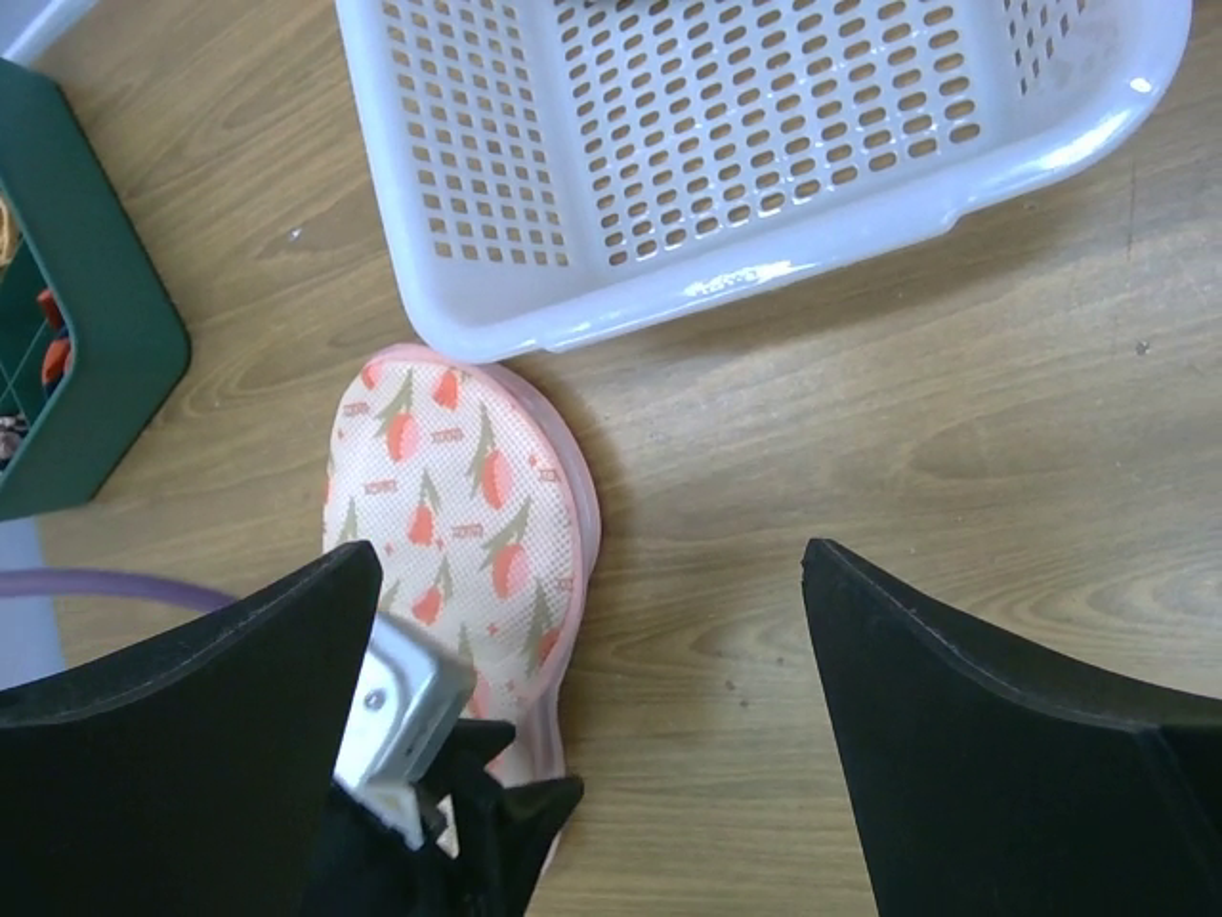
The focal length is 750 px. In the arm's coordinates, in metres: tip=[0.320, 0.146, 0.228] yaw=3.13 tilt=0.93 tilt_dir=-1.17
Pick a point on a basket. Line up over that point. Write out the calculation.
Basket: pixel (596, 167)
Going straight down, the gripper lands at: (831, 484)
Error right in the picture ≈ -0.113 m
Error up in the picture ≈ 0.156 m
Picture right, in the arm's axes = (cos(yaw), sin(yaw)) = (cos(3.13), sin(3.13)) = (-1.000, 0.012)
Picture up, in the arm's axes = (-sin(yaw), cos(yaw)) = (-0.012, -1.000)
Move = error right × picture right + error up × picture up = -0.113 × (-1.000, 0.012) + 0.156 × (-0.012, -1.000) = (0.111, -0.157) m
Target = tip + move = (0.320, 0.146) + (0.111, -0.157) = (0.431, -0.011) m
Length of the move = √(0.111² + (-0.157)²) = 0.192 m
Lined up before the move (within 0.02 m)? 0.192 ≥ 0.02, so no
